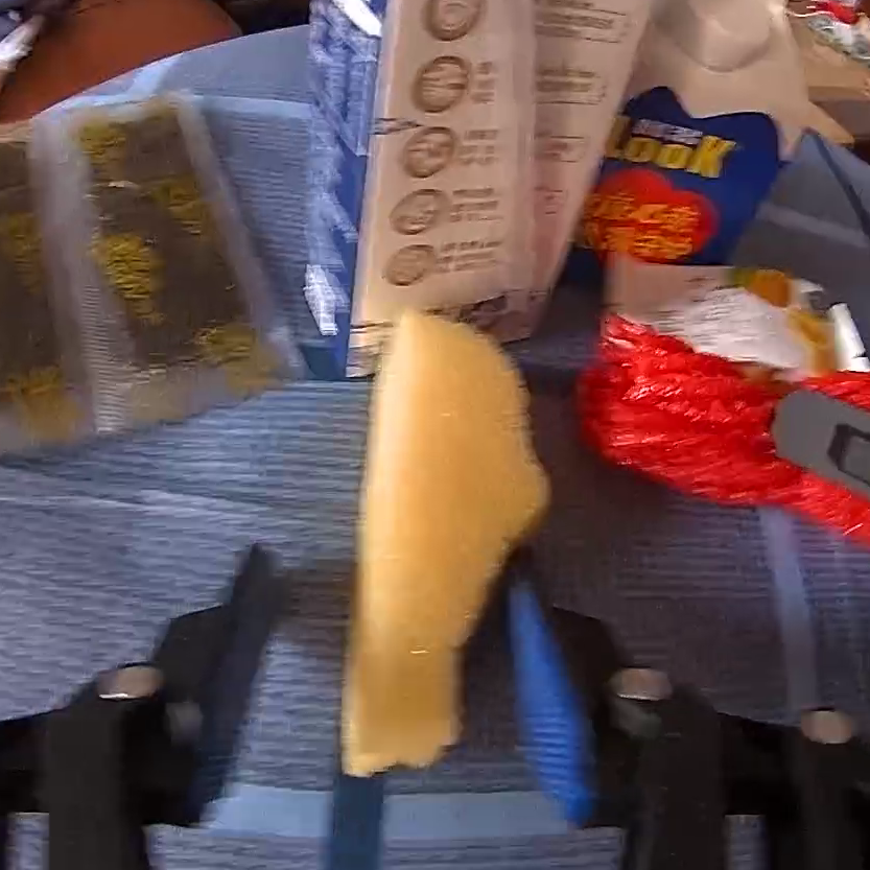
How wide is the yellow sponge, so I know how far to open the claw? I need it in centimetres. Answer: The width of the yellow sponge is 3 cm.
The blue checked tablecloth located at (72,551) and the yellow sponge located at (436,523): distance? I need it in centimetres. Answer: Measured in 3D, the distance from the blue checked tablecloth to the yellow sponge is 8 cm.
